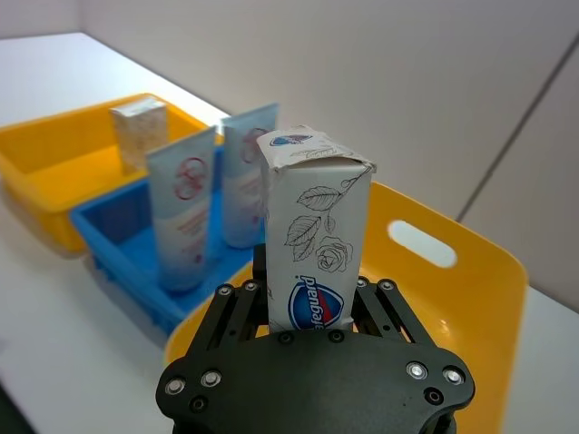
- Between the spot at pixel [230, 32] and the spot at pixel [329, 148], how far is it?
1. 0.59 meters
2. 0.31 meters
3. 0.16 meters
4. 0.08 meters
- 1
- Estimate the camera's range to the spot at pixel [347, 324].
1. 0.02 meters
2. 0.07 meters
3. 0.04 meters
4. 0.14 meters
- 4
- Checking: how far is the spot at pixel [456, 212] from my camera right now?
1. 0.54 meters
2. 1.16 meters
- 1
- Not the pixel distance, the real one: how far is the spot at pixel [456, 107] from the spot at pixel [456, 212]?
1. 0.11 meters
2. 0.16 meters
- 2
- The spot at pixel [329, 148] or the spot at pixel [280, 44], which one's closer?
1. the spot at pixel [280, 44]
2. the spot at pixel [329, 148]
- 2
